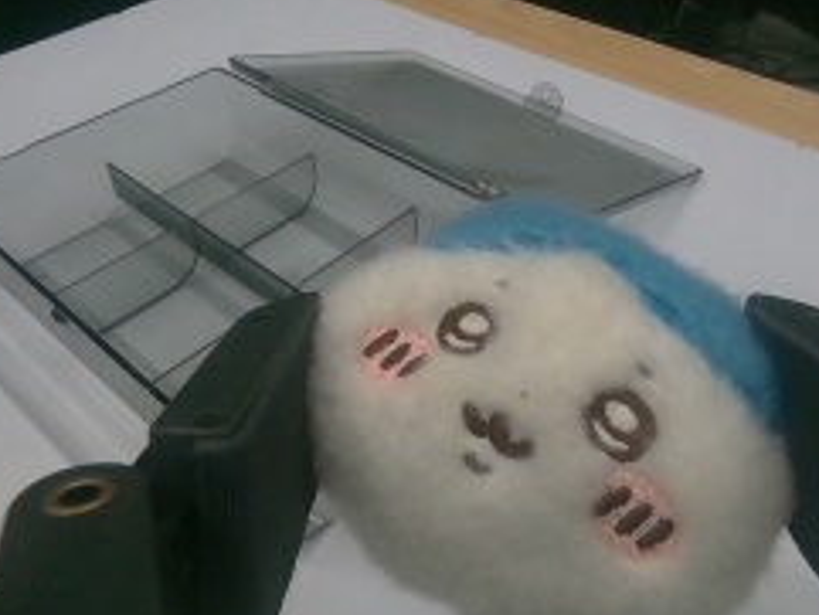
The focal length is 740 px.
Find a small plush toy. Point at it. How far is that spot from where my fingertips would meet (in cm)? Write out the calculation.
Where the fingertips would meet: pixel (509, 355), depth ≈ 11.2 cm
Small plush toy: pixel (555, 473), depth ≈ 7.1 cm
Ahead = object depth - fingertip depth = 7.1 - 11.2 = -4.1 cm
Right of the fingertips ≈ 0.1 cm
Down from the fingertips ≈ 0.8 cm
Straight-line distance = √(ahead² + right² + down²) = √((-4.1)² + 0.1² + 0.8²) = 4.2 cm
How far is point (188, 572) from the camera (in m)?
0.061
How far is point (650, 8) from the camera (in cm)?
162.6
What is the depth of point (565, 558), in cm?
7.1
